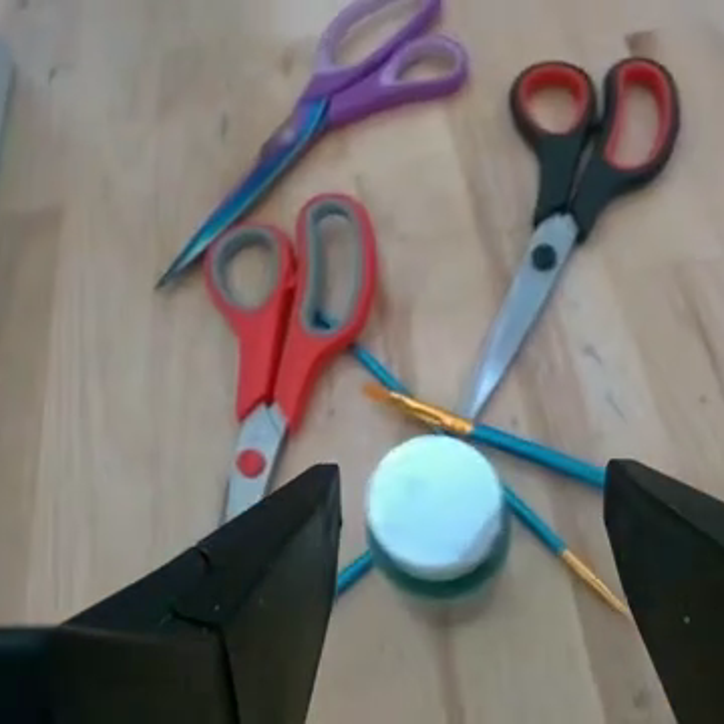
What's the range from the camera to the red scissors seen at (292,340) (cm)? Approx. 24.9 cm
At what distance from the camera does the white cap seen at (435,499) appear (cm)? Approx. 12.8 cm
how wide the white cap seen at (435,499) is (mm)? Approx. 28 mm
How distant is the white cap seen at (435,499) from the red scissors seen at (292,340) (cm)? Approx. 13.5 cm
